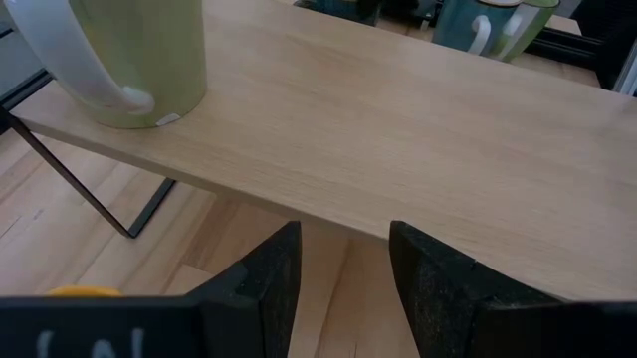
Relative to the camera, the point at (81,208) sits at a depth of 0.31 metres.
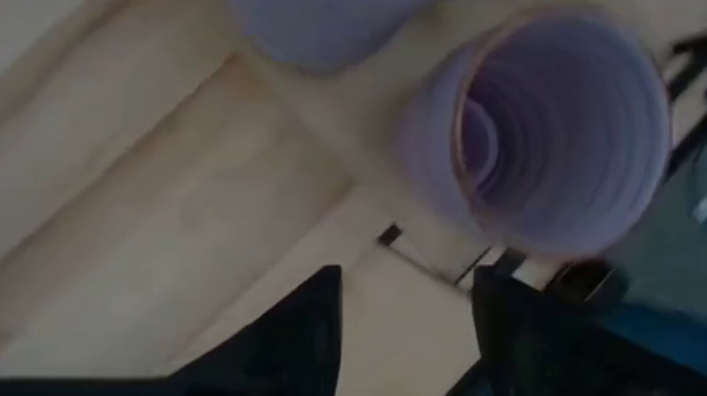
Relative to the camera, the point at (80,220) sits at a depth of 0.36 metres.
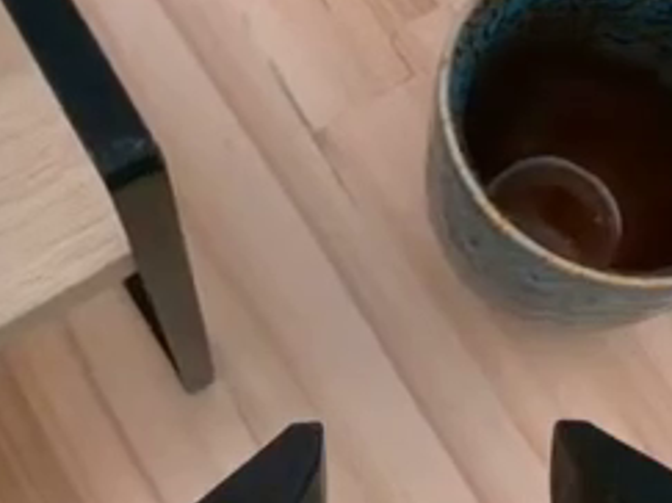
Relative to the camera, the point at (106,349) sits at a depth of 0.33 metres.
